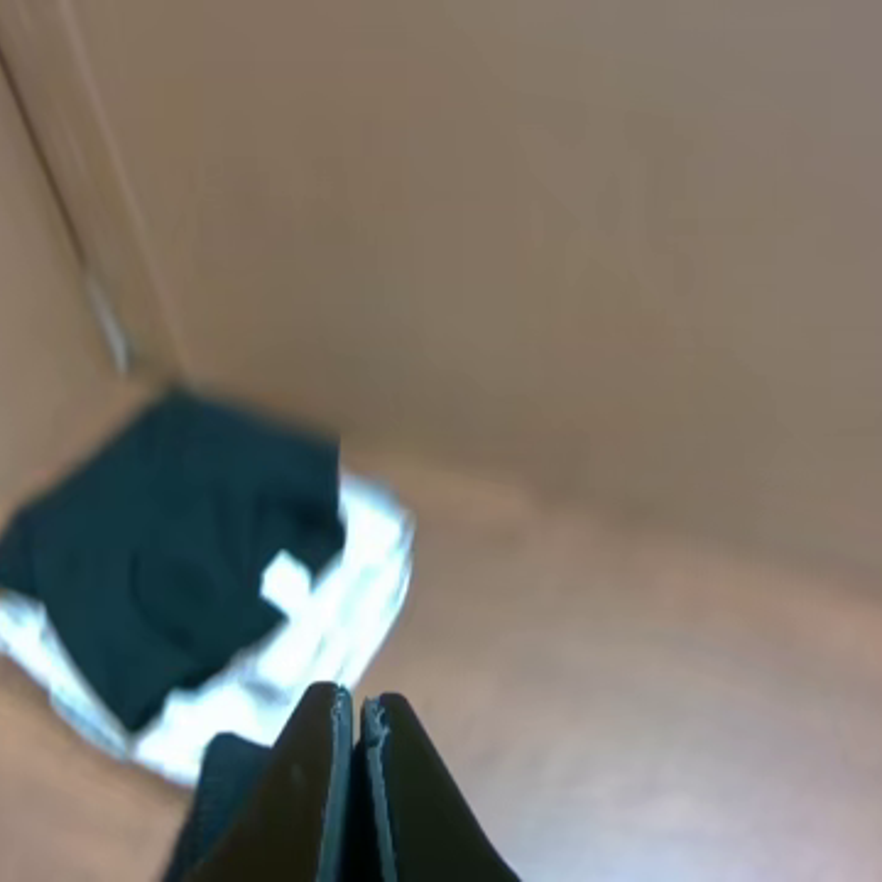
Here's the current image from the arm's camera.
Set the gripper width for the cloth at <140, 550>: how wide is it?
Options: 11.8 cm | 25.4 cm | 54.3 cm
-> 25.4 cm
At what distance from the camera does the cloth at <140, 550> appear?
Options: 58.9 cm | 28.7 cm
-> 58.9 cm
